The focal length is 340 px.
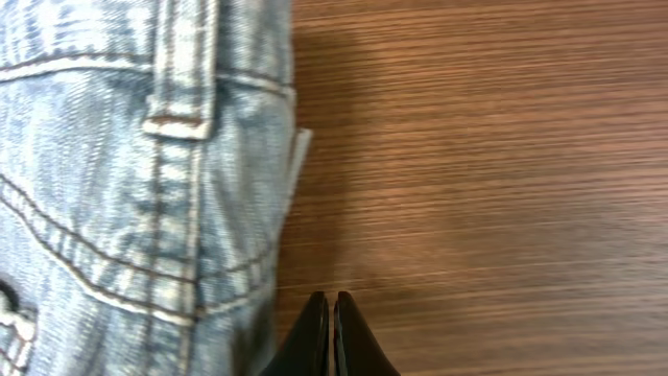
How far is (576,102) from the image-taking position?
13.2cm

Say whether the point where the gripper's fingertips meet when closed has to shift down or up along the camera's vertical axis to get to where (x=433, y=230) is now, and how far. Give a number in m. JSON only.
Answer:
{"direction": "up", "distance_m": 0.018}

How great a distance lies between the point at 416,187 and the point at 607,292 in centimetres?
7.9

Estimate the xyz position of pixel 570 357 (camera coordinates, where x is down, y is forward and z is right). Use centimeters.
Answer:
(6.1, 12.0, 8.5)

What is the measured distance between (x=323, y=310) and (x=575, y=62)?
0.138 metres

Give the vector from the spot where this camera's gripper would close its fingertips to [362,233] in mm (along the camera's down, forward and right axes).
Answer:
(-17, 34, 12)

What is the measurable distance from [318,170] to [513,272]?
82mm

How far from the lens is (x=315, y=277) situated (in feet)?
0.419

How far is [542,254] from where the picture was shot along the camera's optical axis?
125mm

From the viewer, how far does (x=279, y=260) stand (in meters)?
0.129

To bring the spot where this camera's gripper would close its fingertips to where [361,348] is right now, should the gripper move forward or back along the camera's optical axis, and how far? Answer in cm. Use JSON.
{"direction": "back", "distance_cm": 3.2}

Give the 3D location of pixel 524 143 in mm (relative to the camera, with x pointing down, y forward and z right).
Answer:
(-18, 131, 74)

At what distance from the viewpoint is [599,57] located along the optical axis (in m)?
0.134

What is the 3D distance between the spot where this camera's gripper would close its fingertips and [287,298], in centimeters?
3.7

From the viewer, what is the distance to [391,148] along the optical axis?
0.133 m

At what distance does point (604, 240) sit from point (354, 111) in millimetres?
106

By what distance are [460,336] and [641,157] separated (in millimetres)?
97

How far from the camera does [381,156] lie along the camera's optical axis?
5.23 inches

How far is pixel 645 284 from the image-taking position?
4.81 inches

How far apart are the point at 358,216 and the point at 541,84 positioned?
9.0 cm

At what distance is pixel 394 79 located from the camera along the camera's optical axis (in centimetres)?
13.7

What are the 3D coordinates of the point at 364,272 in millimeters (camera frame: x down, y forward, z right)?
(31, 127, 11)
